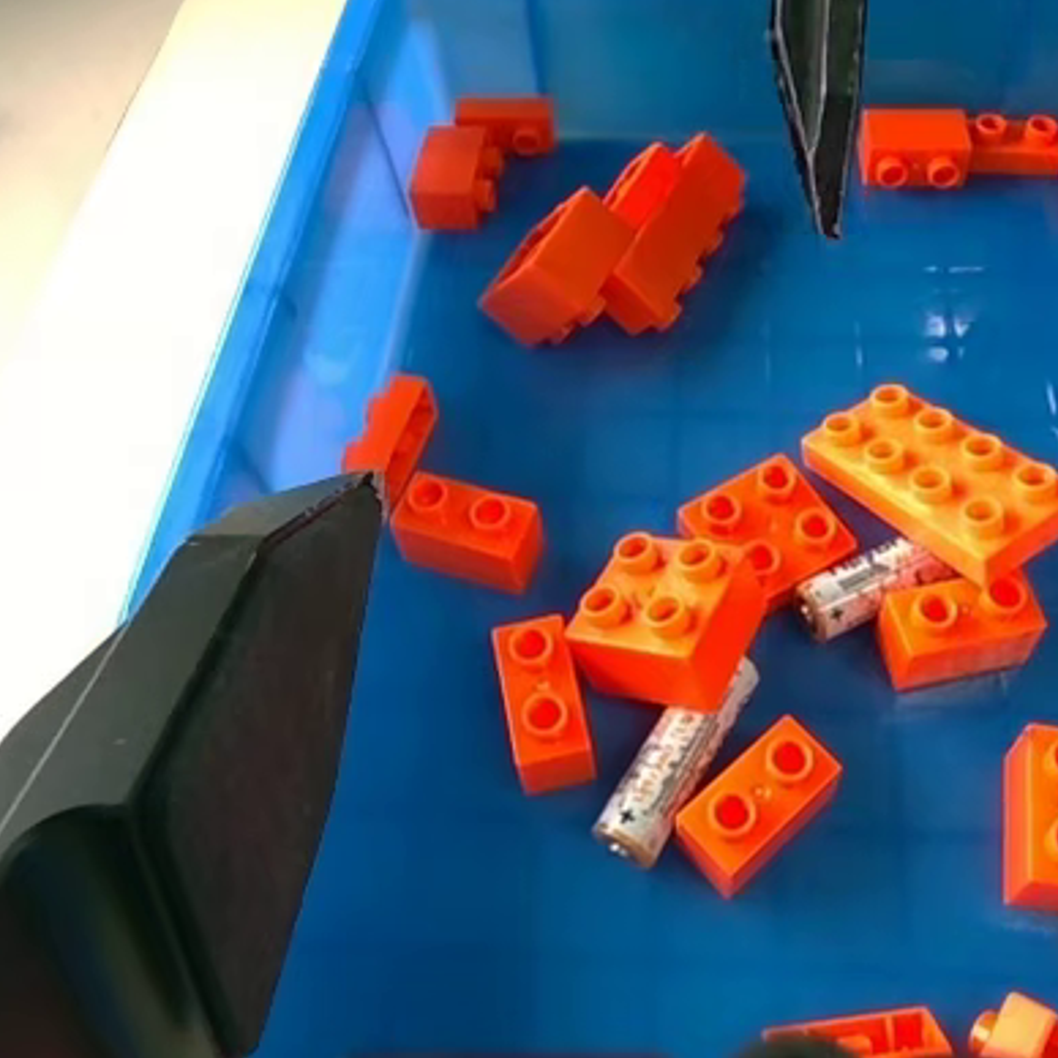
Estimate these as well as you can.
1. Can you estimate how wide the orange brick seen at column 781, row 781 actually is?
17 mm
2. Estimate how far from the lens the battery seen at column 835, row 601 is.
224 mm
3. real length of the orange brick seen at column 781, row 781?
31 mm
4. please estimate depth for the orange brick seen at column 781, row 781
196 mm
